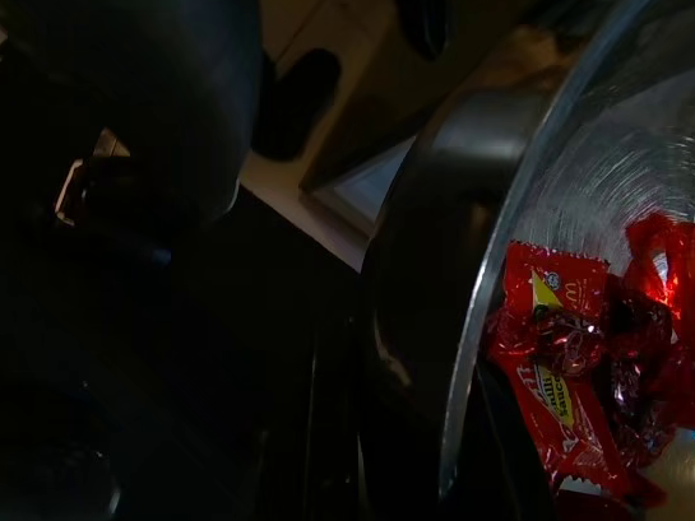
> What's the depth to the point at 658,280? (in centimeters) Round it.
16
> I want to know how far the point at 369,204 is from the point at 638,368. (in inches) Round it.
23
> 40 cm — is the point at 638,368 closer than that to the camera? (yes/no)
Yes
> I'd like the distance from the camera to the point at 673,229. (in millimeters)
159
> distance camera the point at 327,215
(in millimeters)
801
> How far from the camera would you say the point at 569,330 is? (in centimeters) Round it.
15
